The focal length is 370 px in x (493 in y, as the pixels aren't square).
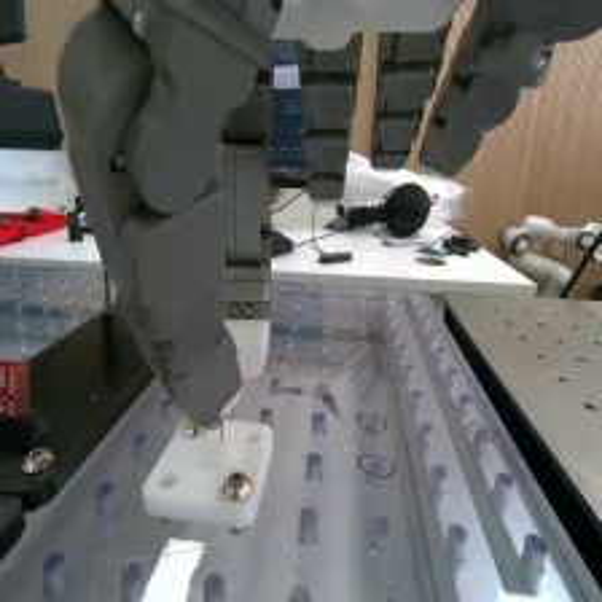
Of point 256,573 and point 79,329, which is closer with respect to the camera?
point 256,573

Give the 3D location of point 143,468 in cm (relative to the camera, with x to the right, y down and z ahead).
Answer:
(-6.3, 5.0, 14.3)

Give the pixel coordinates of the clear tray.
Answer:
(315, 404)

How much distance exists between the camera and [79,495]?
0.13 m

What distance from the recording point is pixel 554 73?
7.404 ft

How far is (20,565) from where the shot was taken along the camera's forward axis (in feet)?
0.36

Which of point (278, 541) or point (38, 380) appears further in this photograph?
point (38, 380)

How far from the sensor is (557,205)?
2436mm

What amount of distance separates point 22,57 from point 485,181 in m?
3.14

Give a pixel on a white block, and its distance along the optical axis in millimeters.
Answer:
[256,447], 146 millimeters

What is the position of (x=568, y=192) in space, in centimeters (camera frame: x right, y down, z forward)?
(174.8, -53.8, 242.1)

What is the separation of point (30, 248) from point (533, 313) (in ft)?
2.84

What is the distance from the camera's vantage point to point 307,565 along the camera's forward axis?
0.367ft

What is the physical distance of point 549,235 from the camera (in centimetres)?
224.3

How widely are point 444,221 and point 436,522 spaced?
99.6 centimetres

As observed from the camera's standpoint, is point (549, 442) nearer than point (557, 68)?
Yes

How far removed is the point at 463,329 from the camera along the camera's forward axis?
27.7 cm

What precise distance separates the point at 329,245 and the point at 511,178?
2088 millimetres

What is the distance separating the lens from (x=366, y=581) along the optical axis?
0.357 ft
